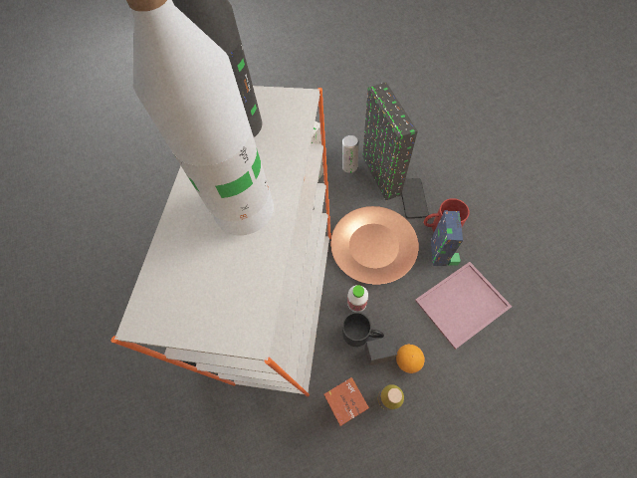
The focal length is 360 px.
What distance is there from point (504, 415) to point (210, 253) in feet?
2.731

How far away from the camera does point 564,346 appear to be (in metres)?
0.960

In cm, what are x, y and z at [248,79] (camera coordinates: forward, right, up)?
(51.7, -10.0, 22.7)

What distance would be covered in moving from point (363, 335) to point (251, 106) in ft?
2.248

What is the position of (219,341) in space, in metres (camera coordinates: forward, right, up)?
(0.447, -0.122, -0.125)

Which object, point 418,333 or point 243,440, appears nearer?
point 243,440

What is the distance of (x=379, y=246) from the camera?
3.666 feet

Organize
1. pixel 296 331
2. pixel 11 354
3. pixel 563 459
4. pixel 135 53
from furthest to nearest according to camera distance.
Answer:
pixel 11 354
pixel 563 459
pixel 296 331
pixel 135 53

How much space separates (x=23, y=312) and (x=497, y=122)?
167.6 centimetres

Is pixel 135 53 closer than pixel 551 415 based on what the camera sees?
Yes

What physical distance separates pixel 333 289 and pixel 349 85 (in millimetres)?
855

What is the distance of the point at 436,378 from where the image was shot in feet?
3.089

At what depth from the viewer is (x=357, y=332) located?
1.003 metres

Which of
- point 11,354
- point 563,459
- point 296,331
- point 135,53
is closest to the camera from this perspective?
point 135,53

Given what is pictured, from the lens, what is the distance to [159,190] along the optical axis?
4.157 feet

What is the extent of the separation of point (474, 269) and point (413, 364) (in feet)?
1.148

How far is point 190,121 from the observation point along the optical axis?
0.322 metres

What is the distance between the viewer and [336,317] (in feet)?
3.378

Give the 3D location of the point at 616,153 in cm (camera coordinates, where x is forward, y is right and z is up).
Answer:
(122.7, 100.6, 28.7)

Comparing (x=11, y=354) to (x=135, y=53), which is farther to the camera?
(x=11, y=354)

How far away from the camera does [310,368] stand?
0.961m

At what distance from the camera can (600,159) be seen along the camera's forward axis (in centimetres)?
122.0

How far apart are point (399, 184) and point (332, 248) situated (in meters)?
0.290
